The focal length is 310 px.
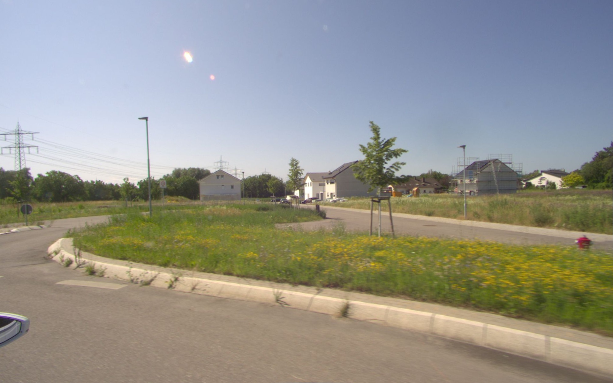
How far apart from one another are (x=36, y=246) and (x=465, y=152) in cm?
2357

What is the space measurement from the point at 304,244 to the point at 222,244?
200 centimetres

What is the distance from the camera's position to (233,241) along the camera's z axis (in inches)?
328

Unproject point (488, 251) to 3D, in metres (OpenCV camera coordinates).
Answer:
(3.40, 0.98, 5.86)

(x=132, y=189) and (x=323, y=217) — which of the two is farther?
(x=132, y=189)

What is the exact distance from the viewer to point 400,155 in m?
10.9

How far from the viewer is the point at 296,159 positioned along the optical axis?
25.9m

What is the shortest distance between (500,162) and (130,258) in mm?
84632

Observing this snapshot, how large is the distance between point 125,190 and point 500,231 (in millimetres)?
43297

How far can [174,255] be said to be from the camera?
21.2 ft

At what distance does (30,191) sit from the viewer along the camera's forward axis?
96.9ft

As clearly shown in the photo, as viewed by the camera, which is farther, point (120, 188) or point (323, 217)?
point (120, 188)

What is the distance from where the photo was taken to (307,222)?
21.5 m

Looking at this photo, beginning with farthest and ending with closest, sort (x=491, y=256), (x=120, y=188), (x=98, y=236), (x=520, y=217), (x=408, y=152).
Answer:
1. (x=120, y=188)
2. (x=520, y=217)
3. (x=408, y=152)
4. (x=98, y=236)
5. (x=491, y=256)

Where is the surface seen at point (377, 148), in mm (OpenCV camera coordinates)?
(2444, -1608, 10842)

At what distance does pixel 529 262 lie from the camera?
4794 mm

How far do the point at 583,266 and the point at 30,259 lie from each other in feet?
36.3

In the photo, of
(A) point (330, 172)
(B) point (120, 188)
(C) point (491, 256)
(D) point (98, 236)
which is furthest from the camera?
(A) point (330, 172)

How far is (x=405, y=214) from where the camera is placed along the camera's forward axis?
3014 centimetres

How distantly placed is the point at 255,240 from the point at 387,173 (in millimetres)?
5249

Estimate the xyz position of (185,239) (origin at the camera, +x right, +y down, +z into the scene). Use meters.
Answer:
(-3.09, 1.04, 7.94)

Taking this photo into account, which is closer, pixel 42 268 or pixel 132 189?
pixel 42 268

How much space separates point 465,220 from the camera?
21862 millimetres
